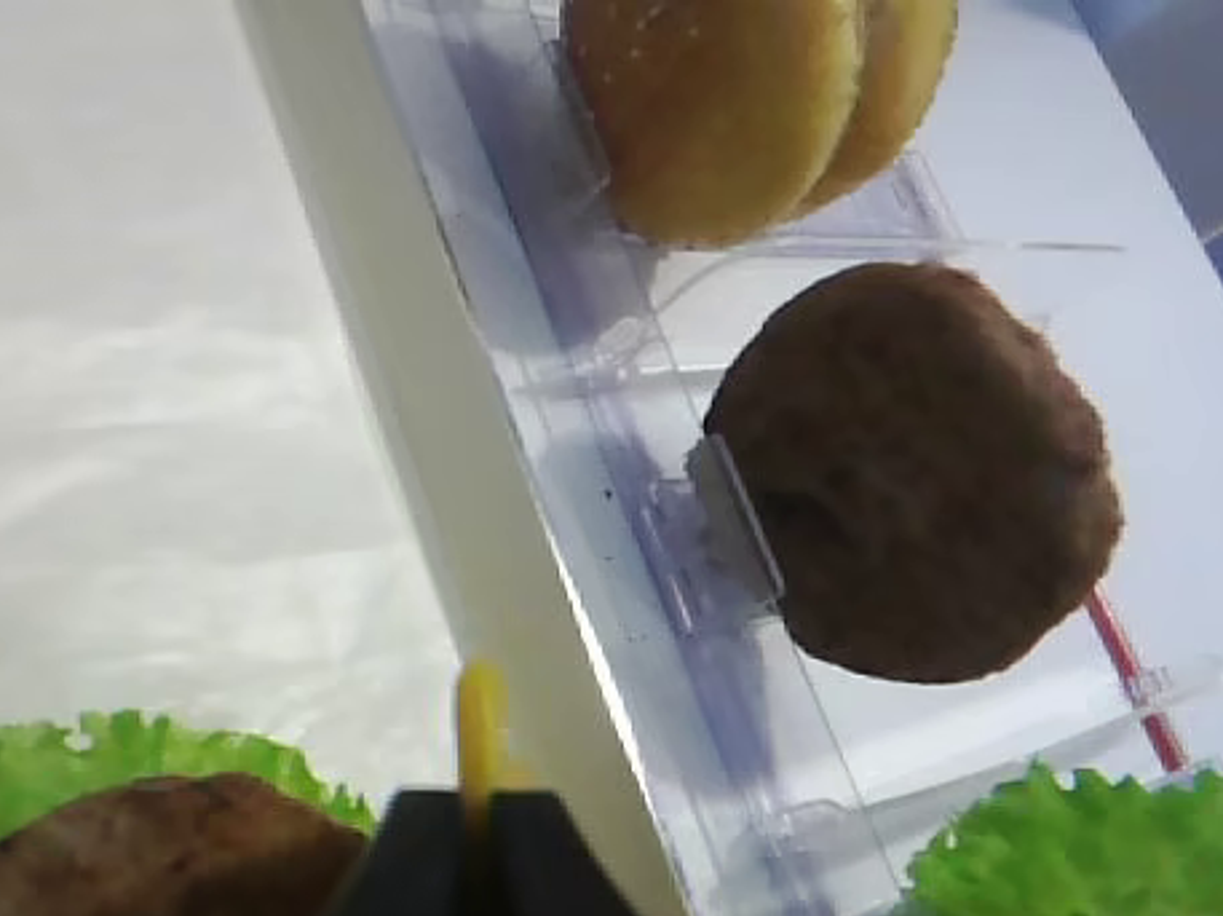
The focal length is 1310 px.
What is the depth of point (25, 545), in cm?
22.8
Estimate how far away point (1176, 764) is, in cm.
39.8
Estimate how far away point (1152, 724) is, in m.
0.399
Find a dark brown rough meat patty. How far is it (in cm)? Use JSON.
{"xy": [913, 443], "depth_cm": 27.1}
